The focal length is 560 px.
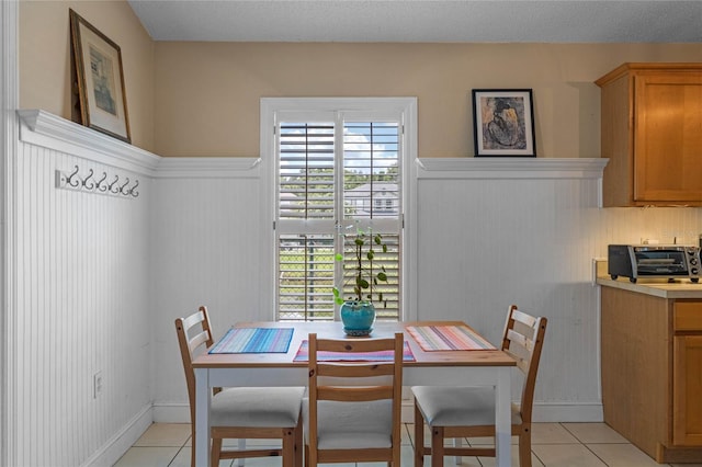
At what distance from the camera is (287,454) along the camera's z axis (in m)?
2.29

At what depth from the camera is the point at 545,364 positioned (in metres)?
3.58

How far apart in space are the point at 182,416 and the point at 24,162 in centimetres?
202

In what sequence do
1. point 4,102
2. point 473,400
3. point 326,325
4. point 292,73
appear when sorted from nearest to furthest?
1. point 4,102
2. point 473,400
3. point 326,325
4. point 292,73

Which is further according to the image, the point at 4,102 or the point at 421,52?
the point at 421,52

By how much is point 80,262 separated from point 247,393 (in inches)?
38.4

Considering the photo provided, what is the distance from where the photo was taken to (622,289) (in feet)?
10.8

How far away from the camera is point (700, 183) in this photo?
10.6ft

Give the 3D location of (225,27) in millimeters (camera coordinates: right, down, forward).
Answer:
(-766, -1254, 3385)

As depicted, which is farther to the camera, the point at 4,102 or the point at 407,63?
the point at 407,63

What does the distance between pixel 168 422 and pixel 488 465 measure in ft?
6.48

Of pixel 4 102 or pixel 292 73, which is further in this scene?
pixel 292 73

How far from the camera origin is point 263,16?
3.23m

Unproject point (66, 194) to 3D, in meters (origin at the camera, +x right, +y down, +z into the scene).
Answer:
(-1.24, -0.17, 2.41)

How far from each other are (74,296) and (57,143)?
68 cm

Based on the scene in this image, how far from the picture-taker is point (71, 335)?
8.09ft

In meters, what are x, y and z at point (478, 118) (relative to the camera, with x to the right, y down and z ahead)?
(0.81, -0.73, 3.54)

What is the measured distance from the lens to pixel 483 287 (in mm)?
3570

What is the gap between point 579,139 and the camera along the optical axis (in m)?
3.59

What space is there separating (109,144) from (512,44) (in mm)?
2517

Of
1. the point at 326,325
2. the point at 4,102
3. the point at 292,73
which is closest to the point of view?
the point at 4,102

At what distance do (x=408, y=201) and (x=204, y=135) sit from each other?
1379 millimetres

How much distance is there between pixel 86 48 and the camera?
262cm
